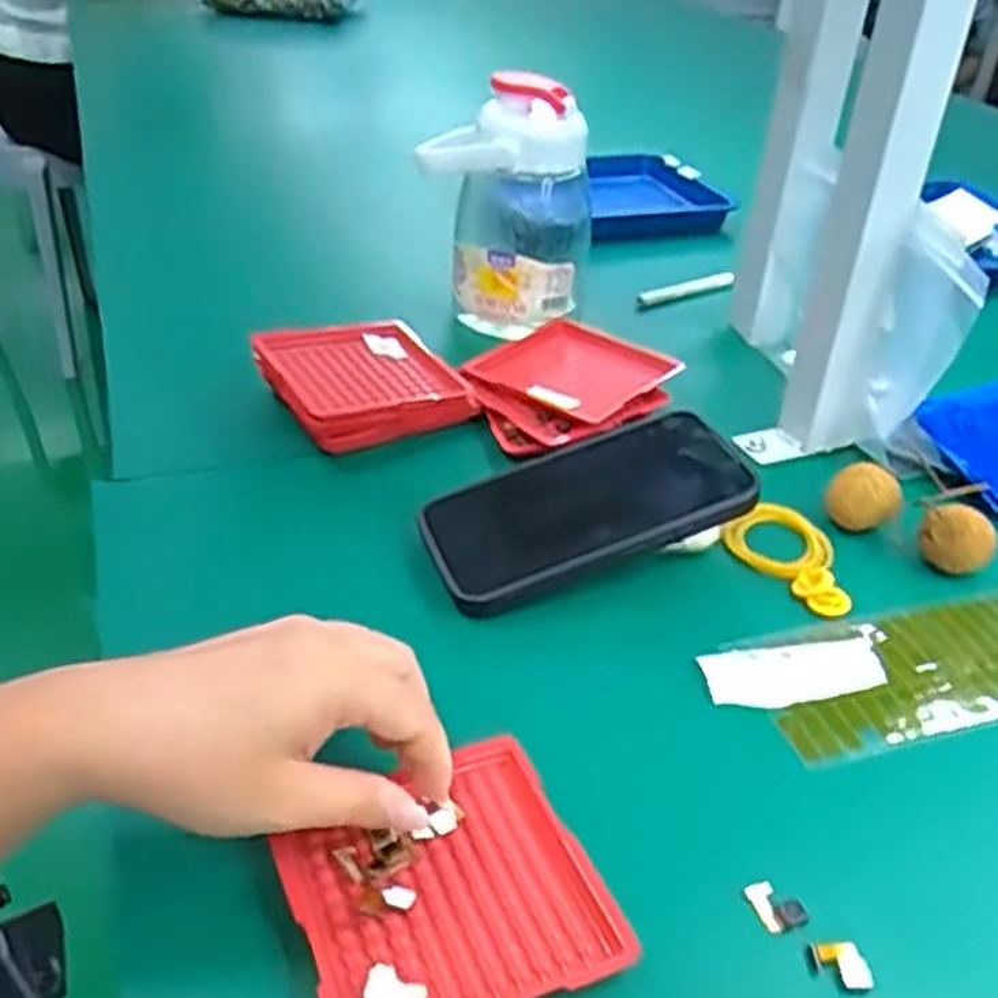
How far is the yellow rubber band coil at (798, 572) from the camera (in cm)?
50.2
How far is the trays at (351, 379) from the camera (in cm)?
58.0
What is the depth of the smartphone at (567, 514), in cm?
48.3
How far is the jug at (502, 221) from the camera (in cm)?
65.8
